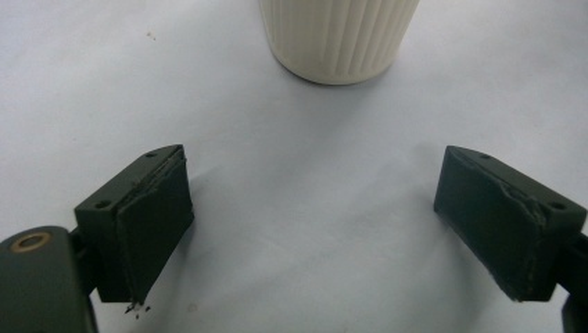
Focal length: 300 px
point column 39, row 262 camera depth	5.4 cm
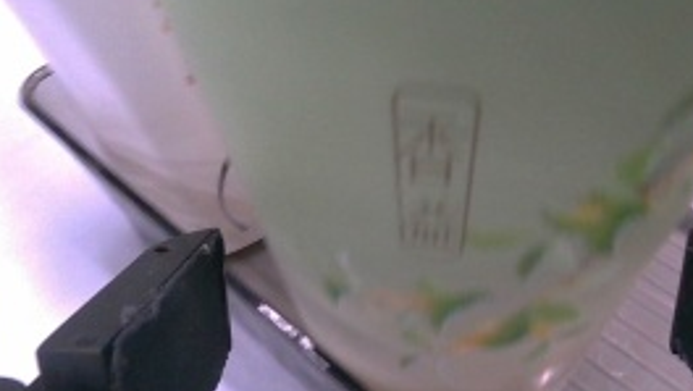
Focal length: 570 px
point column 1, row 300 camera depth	23.3 cm
